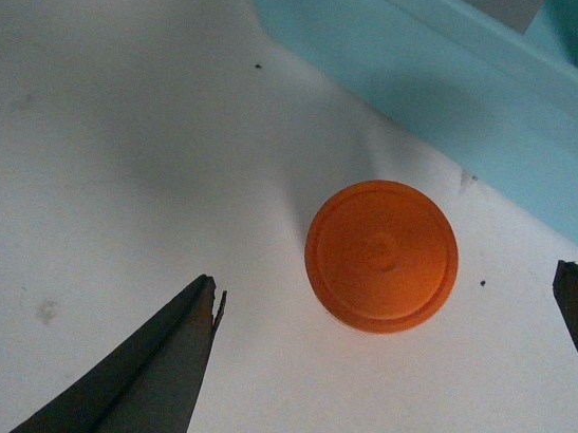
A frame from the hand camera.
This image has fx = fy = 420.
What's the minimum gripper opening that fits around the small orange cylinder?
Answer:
Around 4.5 cm
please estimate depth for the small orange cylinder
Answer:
Around 12.5 cm
